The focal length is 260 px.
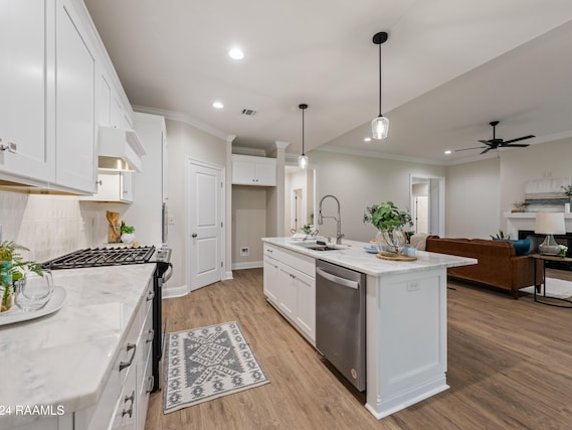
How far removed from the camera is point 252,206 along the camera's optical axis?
19.3 feet

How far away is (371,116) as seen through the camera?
386 centimetres

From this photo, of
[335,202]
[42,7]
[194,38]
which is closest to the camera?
[42,7]

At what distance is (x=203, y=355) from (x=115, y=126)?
2.09m

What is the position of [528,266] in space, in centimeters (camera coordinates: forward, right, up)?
(357, 350, -74)

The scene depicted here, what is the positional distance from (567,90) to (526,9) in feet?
8.30

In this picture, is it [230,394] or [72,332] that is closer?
[72,332]

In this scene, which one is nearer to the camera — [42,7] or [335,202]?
[42,7]

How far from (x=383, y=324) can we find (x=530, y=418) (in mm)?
1040

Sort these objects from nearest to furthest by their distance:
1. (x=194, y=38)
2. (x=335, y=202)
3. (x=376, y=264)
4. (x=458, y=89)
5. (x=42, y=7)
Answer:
(x=42, y=7)
(x=376, y=264)
(x=194, y=38)
(x=458, y=89)
(x=335, y=202)

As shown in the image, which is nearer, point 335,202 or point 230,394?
point 230,394

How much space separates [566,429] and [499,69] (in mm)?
3286

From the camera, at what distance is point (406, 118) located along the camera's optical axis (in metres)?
4.41

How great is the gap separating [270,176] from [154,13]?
348cm

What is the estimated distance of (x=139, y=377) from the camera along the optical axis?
126cm

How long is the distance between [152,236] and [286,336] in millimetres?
1932

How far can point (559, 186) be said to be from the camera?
5145mm

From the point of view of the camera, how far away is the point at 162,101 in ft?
11.5

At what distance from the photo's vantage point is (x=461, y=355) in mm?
2208

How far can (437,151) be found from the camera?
263 inches

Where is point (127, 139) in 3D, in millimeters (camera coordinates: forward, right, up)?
(1880, -1120, 535)

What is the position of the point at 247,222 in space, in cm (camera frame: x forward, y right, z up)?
(586, -84, -16)

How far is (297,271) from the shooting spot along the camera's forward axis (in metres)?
2.60
